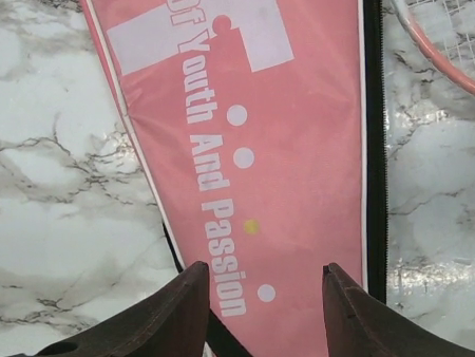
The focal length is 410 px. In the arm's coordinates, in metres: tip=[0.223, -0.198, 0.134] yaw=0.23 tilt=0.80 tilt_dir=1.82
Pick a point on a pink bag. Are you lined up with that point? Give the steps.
Pink bag: pixel (242, 67)
Where the gripper would land, going straight down: (276, 242)
Offset right in the image ~ -0.018 m
Offset up in the image ~ 0.098 m
Image right, in the arm's axes = (cos(yaw), sin(yaw)) = (cos(0.23), sin(0.23)) = (0.974, 0.228)
Image up, in the arm's axes = (-sin(yaw), cos(yaw)) = (-0.228, 0.974)
Move = offset right * image right + offset up * image up = -0.018 * (0.974, 0.228) + 0.098 * (-0.228, 0.974) = (-0.040, 0.091) m
New position = tip + move = (0.223, -0.198) + (-0.040, 0.091) = (0.183, -0.107) m
Distance to move = sqrt((-0.040)**2 + 0.091**2) = 0.099 m
Lined up (within 0.02 m)? 0.099 >= 0.02, so no
